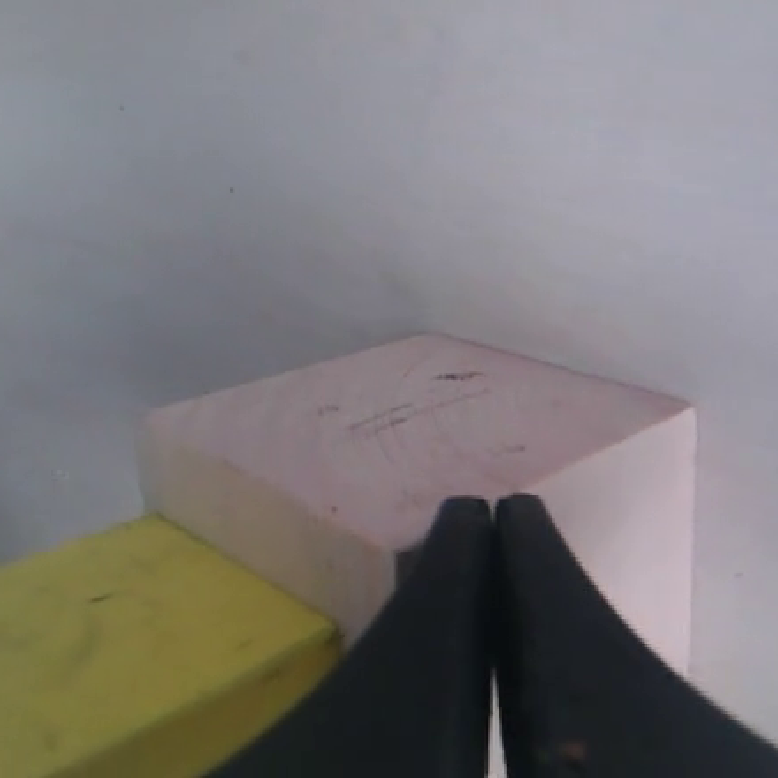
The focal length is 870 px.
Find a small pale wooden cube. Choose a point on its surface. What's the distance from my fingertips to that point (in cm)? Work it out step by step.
Where the fingertips would meet: at (493, 564), depth ~ 12.0 cm
Small pale wooden cube: at (317, 469), depth ~ 14.5 cm
Forward = object depth - fingertip depth = 14.5 - 12.0 = 2.5 cm
Right of the fingertips ~ -2.9 cm
Down from the fingertips ~ -0.9 cm
Total distance = sqrt(forward**2 + right**2 + down**2) = sqrt(2.5**2 + (-2.9)**2 + (-0.9)**2) = 3.9 cm
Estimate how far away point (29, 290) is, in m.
0.428
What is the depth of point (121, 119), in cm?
32.3
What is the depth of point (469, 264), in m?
0.209
